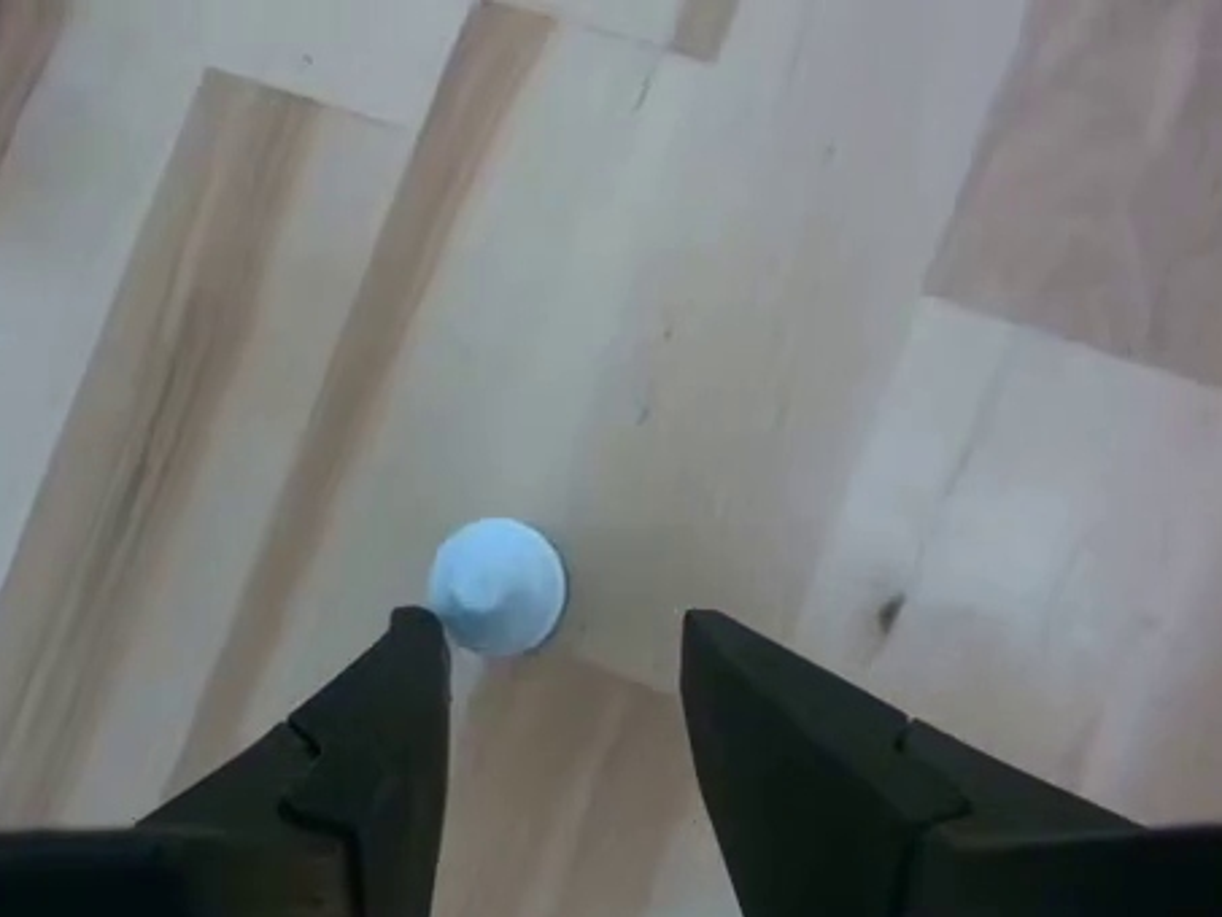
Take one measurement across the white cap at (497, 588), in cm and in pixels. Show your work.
Actual size ≈ 2.0 cm
Opposite edges: (472, 650), (523, 525)
Apparent size = √((523 - 472)² + (650 - 525)²) = 135 px
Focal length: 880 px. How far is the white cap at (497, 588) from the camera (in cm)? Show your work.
Distance = focal length × actual size / apparent size = 880 × 2.0 / 135 = 13.0 cm
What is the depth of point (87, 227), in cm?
16.1
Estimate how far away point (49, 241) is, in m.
0.162
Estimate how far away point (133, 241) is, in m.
0.159
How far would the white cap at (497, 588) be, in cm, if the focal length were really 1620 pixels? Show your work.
Distance = focal length × actual size / apparent size = 1620 × 2.0 / 135 = 24.0 cm
